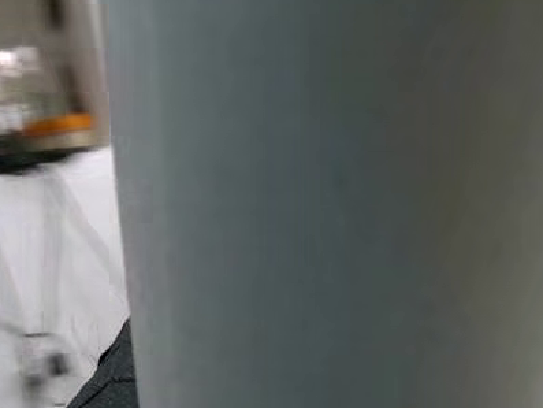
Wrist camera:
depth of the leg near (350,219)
About 4.6 cm.
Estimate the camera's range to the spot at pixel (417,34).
About 4.3 cm.
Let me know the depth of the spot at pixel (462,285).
About 4.9 cm.
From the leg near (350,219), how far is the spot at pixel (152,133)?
About 1.9 cm.
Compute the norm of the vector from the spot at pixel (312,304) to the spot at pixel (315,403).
About 1.0 cm.
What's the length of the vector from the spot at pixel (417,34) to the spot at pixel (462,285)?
About 2.1 cm.
